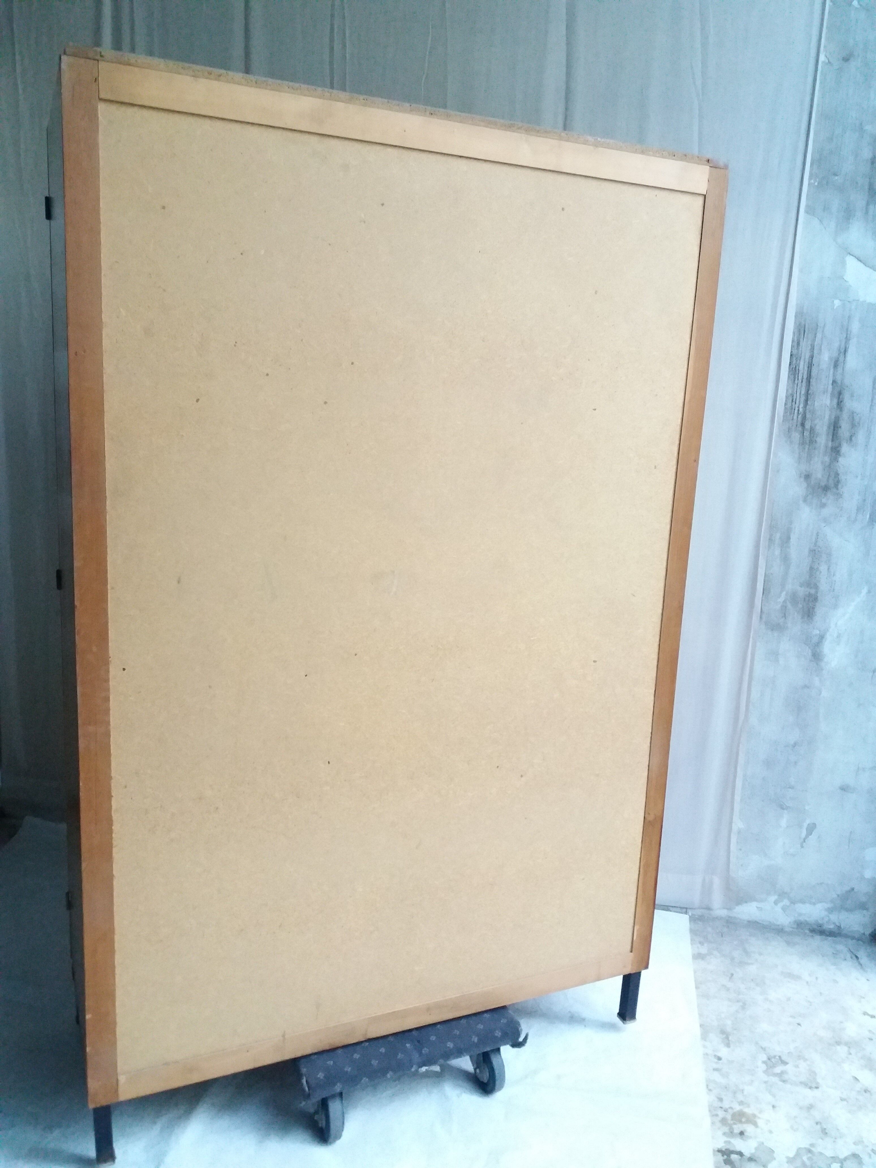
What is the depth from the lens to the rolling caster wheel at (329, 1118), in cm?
181.4
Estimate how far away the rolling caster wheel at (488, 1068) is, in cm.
196.2
